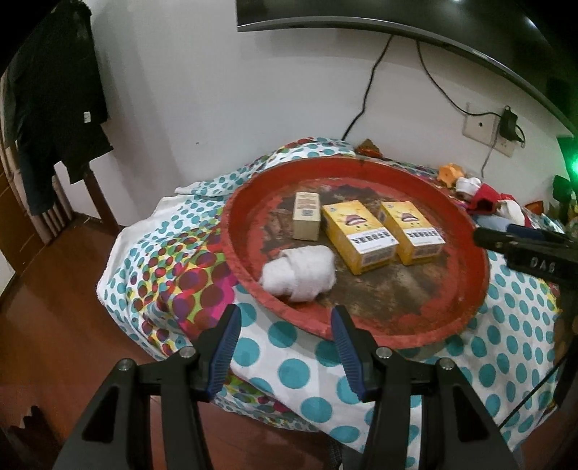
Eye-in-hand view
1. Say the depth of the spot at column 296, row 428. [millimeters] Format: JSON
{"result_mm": 416}
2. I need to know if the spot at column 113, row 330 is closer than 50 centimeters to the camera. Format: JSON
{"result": false}
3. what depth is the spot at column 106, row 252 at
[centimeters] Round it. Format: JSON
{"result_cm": 115}
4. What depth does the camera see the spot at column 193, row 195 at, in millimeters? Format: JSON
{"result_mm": 626}
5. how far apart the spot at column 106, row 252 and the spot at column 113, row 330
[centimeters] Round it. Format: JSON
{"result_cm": 65}
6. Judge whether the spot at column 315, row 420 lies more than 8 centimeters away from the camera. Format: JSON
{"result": true}
